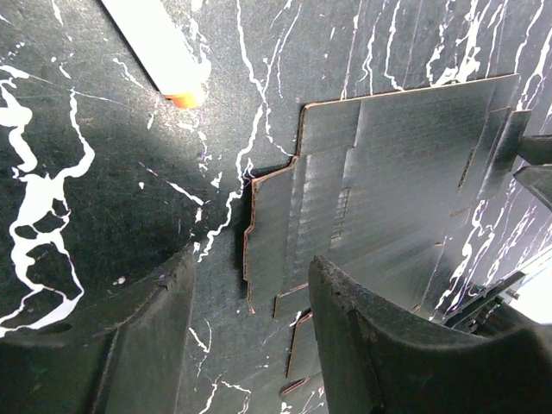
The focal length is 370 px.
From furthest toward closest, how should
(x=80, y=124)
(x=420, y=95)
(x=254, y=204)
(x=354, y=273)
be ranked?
(x=354, y=273) → (x=420, y=95) → (x=254, y=204) → (x=80, y=124)

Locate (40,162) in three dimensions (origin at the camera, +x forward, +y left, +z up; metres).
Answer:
(0.102, 0.067, 0.013)

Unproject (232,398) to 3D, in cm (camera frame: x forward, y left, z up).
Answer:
(22.8, 2.7, -11.9)

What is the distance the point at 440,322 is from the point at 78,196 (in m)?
0.426

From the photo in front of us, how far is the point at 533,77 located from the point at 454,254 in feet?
0.510

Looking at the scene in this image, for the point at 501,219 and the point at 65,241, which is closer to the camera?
the point at 65,241

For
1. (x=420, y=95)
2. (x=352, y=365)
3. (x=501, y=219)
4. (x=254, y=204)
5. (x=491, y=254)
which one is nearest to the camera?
(x=352, y=365)

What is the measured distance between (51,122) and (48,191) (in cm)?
2.1

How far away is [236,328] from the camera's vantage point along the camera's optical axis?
0.645 ft

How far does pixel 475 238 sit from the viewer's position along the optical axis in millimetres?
362

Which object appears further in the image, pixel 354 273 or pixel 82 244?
pixel 354 273

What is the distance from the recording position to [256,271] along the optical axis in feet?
0.601

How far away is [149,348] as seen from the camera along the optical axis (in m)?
0.086

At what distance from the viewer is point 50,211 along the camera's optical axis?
0.359 ft

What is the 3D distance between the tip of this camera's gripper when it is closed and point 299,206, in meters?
0.043

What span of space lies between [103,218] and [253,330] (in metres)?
0.117

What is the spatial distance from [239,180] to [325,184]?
5.2cm

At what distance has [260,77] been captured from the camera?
13.4 centimetres

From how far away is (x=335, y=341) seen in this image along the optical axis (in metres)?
0.101

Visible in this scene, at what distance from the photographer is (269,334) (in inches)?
8.61

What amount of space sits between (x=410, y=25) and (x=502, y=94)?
0.125 m

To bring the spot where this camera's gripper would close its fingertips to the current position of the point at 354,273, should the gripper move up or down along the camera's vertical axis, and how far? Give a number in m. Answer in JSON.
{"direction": "down", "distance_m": 0.024}

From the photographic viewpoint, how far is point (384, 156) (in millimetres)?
204

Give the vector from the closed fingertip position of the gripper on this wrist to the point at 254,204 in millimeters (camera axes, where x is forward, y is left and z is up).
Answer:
(12, -1, 20)

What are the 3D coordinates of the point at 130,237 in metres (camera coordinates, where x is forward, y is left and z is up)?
(0.131, 0.052, -0.011)

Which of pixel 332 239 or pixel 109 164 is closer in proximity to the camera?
pixel 109 164

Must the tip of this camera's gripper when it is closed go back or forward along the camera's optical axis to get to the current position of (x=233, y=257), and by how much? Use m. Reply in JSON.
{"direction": "forward", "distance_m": 0.020}
